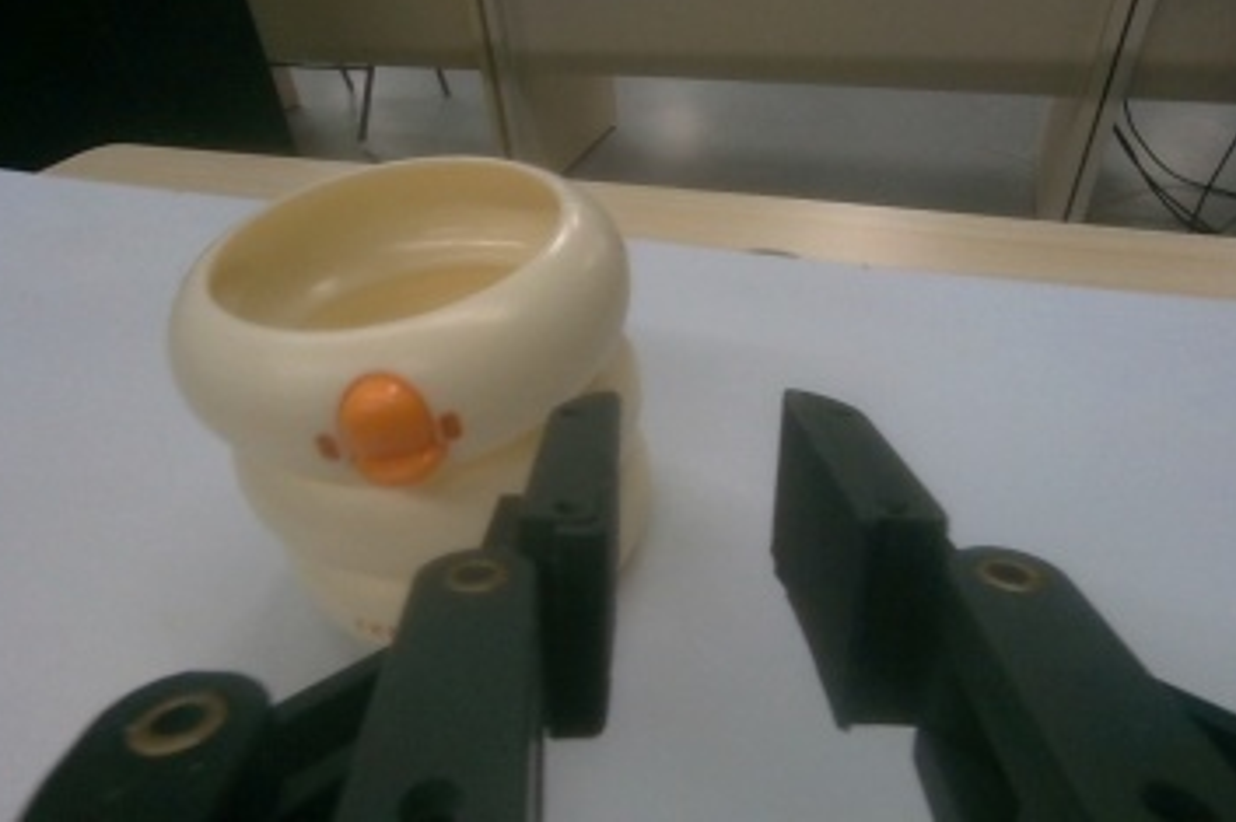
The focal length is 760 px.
Operator: Find the depth of the orange knob. In inches, please.
Robot: 5.4 inches
Operator: Could you tell me whether the orange knob would fit into a gap 0.3 inches wide? Write 1 for yes and 0 for no.
Robot: 0
